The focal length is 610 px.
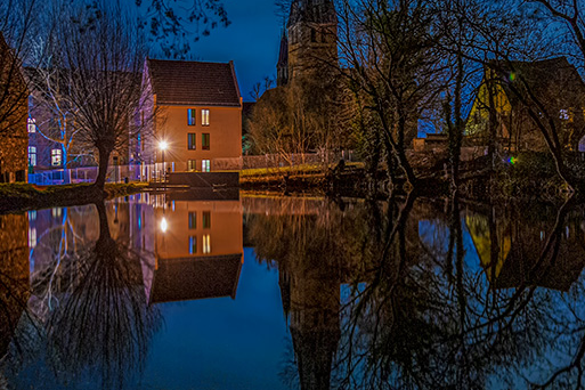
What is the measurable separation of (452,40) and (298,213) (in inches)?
269

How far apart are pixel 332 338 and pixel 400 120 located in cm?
1670

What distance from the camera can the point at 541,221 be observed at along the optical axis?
12.5 meters

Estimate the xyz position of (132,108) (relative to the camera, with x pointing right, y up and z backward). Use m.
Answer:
(-7.19, 3.93, -27.82)

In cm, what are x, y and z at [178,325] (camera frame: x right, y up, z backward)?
(-98, -112, -542)

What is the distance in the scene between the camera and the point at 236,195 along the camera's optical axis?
3016 cm

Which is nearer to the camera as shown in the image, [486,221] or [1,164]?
[486,221]

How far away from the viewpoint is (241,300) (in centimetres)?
645

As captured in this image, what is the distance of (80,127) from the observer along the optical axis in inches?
1177

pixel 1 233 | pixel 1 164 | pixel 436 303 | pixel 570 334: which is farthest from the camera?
pixel 1 164

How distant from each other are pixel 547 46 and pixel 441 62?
392cm

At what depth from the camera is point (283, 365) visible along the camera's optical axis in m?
4.26

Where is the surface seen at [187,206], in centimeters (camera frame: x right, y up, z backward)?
(-370, -39, -2195)

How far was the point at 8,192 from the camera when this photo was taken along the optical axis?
822 inches

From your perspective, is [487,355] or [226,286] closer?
[487,355]

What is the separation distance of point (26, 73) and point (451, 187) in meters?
19.0

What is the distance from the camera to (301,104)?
41214mm

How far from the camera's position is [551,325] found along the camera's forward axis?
479 centimetres

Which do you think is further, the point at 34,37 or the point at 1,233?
the point at 34,37

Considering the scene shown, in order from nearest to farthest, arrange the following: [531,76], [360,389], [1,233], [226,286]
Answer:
[360,389] → [226,286] → [1,233] → [531,76]

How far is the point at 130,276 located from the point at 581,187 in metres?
16.1

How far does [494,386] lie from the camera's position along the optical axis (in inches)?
144

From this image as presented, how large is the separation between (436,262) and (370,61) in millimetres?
15537
